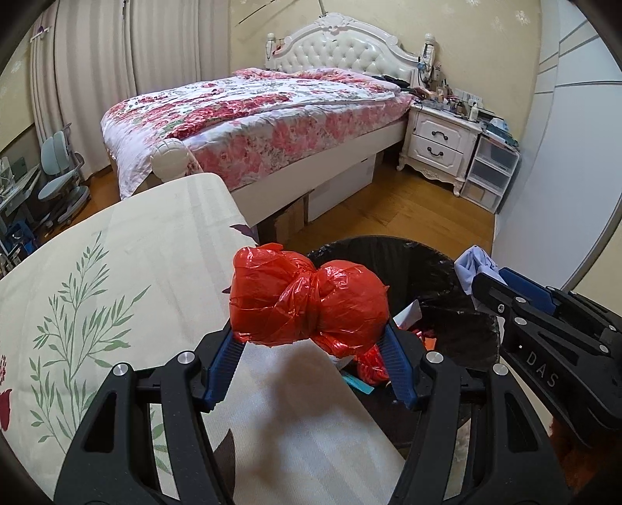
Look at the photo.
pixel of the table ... (116, 272)
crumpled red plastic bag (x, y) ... (306, 299)
